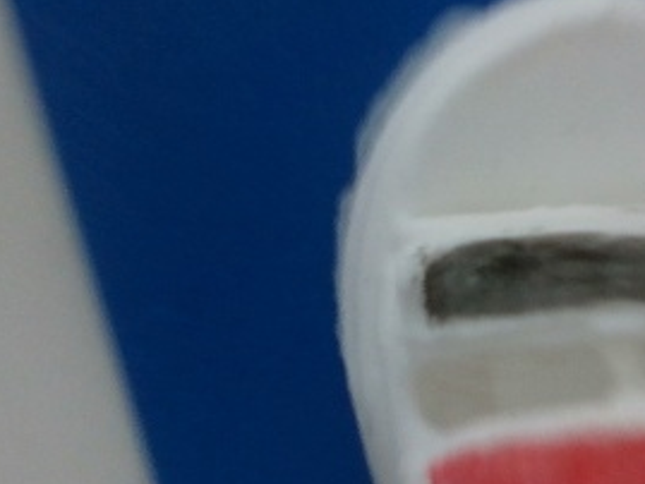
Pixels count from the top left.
1. Does the shoe at <603, 339> fall at a range of less than 300 mm from the camera? Format: JSON
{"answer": true}
2. Along the viewing direction, how far away is the mat at <209, 144> in mm? Roughly is fine. Format: JSON
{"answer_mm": 159}
3. How distant is the shoe at <603, 339> from the surface at <190, 473> in mm? Roughly is fine. Format: JSON
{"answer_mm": 67}
